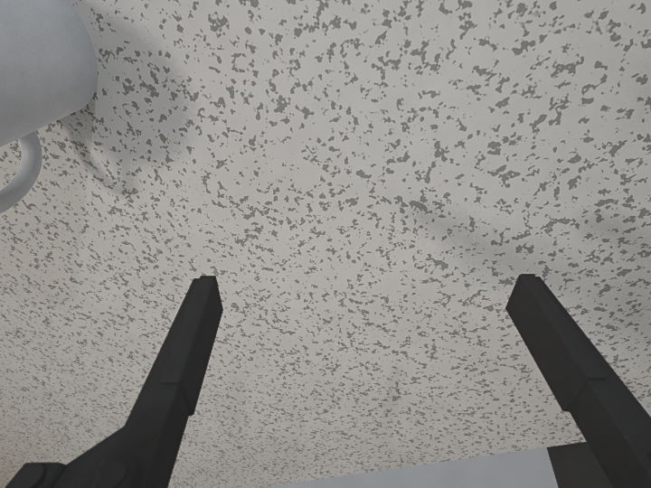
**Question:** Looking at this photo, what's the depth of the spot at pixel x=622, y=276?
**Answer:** 23.6 cm.

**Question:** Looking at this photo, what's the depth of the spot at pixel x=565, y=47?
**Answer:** 16.8 cm.

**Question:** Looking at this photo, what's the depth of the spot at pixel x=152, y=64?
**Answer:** 20.3 cm.

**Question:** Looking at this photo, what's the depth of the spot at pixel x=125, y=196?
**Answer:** 26.3 cm.

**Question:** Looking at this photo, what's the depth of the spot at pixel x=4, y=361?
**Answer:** 45.0 cm.

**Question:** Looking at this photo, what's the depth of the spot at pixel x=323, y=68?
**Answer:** 19.0 cm.

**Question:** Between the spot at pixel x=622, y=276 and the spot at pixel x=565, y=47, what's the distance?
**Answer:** 15.2 cm.

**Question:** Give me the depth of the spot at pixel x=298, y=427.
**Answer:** 42.9 cm.

